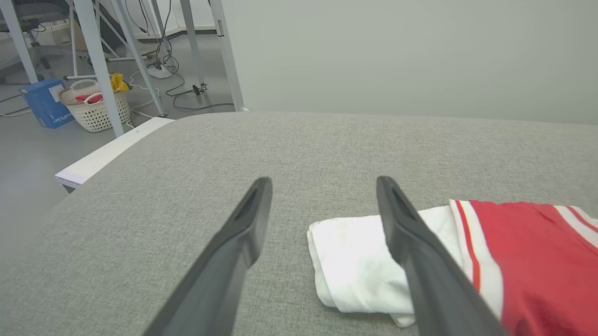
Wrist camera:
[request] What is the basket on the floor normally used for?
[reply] It is normally used for holding or carrying things.
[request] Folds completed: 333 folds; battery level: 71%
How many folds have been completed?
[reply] 333 folds have been completed.
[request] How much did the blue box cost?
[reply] I can't tell the price of the blue box from the photo.
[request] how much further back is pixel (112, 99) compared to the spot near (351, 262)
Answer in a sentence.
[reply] With the spot near (351, 262) set to zero depth, pixel (112, 99) sits at 782 millimeters.
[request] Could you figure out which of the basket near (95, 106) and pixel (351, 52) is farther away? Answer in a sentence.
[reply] Out of the basket near (95, 106) and pixel (351, 52), the one further from the camera is the basket near (95, 106).
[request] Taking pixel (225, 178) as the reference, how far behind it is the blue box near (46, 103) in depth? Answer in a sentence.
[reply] The difference in camera distance, the blue box near (46, 103) minus pixel (225, 178), is 947 millimeters.
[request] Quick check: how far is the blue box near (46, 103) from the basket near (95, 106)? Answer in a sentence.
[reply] Taking depth into account, the blue box near (46, 103) and the basket near (95, 106) are 300 millimeters apart.
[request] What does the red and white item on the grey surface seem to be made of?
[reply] It seems to be made of fabric.
